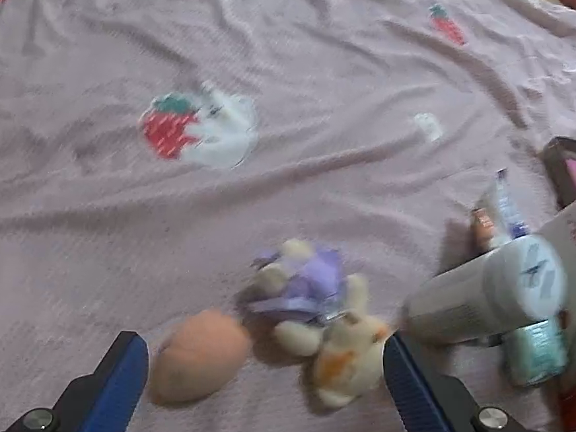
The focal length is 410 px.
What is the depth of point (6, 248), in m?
0.226
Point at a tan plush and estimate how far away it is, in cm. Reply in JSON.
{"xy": [345, 353], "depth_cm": 21.5}
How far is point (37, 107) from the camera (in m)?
0.284
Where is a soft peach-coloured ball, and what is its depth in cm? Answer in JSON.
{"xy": [199, 356], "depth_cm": 19.9}
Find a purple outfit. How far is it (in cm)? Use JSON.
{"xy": [316, 293], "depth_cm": 22.6}
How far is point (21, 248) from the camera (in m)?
0.228
